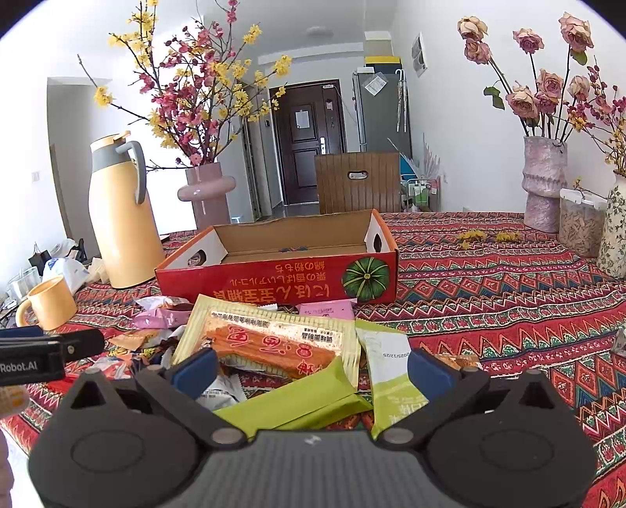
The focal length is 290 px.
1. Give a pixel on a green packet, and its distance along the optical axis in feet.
(297, 403), 0.7 feet
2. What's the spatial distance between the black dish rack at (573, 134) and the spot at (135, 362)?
Not found
